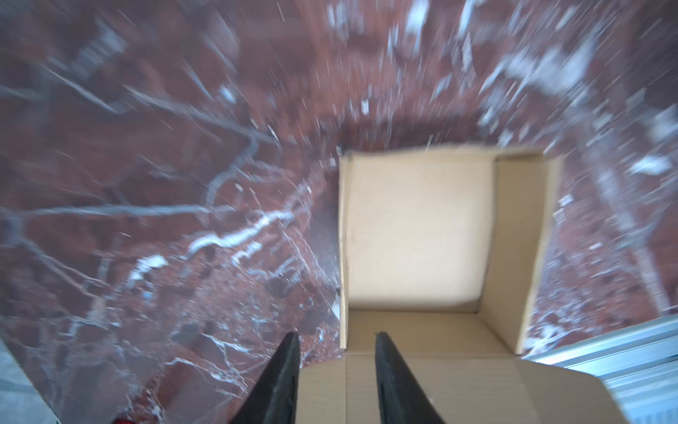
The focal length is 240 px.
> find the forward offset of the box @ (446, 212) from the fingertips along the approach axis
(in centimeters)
14.0 centimeters.
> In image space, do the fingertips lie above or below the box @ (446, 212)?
Below.
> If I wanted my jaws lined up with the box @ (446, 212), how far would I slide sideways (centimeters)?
Right: 10.6 centimeters.
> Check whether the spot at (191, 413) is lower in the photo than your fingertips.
Yes.
